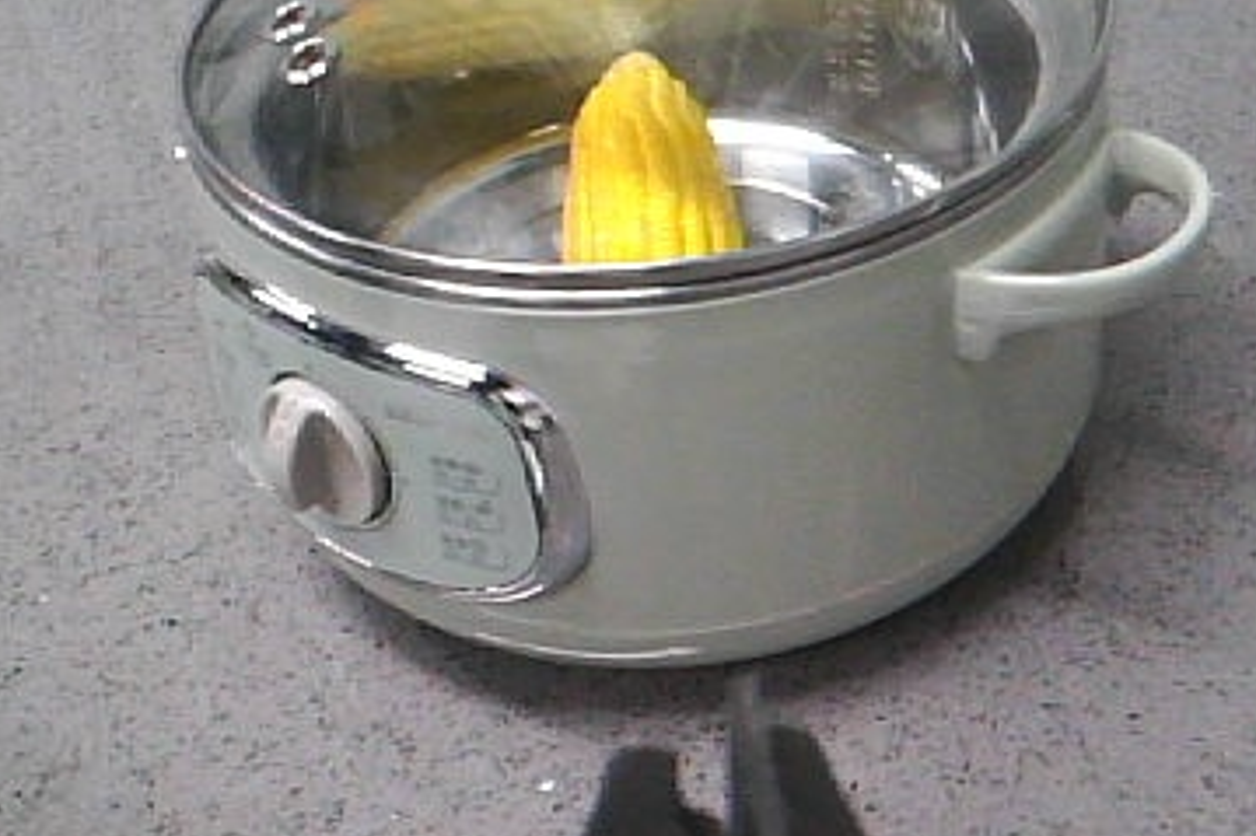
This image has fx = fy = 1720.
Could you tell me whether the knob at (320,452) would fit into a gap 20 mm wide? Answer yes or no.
no
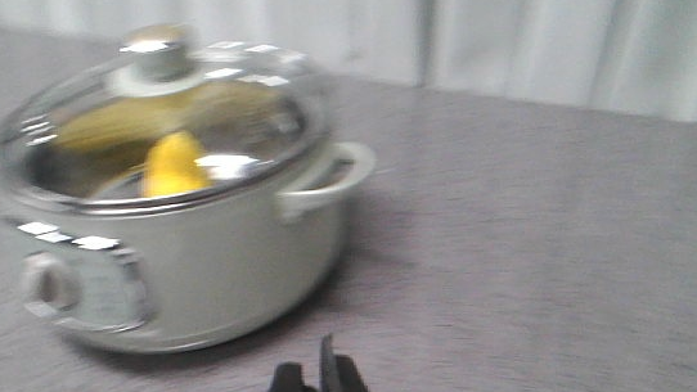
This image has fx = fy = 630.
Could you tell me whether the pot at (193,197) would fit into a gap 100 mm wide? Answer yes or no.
no
